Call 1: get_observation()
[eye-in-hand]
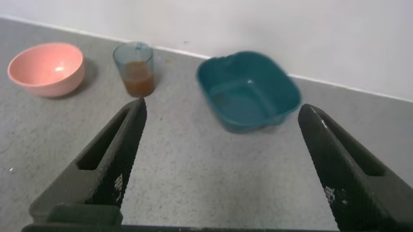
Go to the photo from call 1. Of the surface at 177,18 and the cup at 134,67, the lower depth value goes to the cup at 134,67.
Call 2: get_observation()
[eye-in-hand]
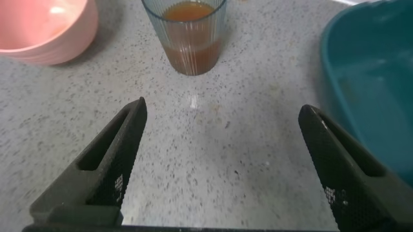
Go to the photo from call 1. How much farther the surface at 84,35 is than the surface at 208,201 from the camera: 11 in.
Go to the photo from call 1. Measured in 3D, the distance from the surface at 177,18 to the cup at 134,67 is 9 in.
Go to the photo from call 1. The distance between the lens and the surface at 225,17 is 21 in.
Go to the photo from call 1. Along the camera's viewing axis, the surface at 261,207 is 15 in out.
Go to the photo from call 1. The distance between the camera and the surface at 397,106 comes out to 23 in.
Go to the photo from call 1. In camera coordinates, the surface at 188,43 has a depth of 24 in.
